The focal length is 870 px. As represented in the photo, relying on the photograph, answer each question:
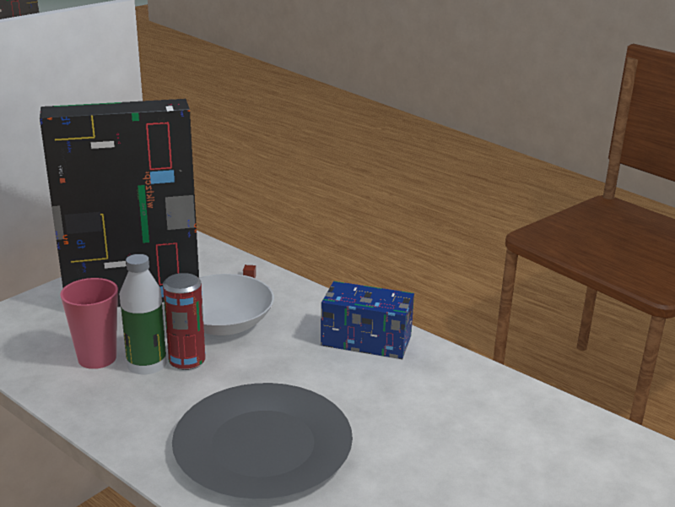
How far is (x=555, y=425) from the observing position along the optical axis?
3.819 feet

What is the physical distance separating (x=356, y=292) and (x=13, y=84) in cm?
67.0

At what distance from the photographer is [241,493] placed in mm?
1017

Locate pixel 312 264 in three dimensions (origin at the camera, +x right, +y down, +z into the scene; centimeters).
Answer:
(-8.2, 3.7, 286.6)

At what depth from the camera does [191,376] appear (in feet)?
4.08

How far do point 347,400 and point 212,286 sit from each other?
34.0cm

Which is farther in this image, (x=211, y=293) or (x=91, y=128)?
(x=211, y=293)

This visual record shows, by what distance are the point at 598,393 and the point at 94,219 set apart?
1.47m

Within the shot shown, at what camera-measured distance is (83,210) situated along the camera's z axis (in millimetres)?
1321

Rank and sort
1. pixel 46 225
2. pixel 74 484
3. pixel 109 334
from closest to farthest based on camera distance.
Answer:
1. pixel 109 334
2. pixel 46 225
3. pixel 74 484

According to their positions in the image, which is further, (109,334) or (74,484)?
(74,484)

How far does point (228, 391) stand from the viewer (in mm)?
1191

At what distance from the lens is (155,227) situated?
4.473 ft

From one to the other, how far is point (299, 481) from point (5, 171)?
796 millimetres

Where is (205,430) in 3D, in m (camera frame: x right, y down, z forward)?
(-0.170, 0.227, 1.125)

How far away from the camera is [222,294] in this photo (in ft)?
4.66

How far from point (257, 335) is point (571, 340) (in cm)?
139.8

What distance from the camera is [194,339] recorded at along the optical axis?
1.24 metres

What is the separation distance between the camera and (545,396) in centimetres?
122.0

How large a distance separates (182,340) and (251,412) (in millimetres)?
151

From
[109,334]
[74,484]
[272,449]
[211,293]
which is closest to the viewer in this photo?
[272,449]

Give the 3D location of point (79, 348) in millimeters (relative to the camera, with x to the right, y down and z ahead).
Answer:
(-365, 134, 1239)

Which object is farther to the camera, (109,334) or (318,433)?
(109,334)
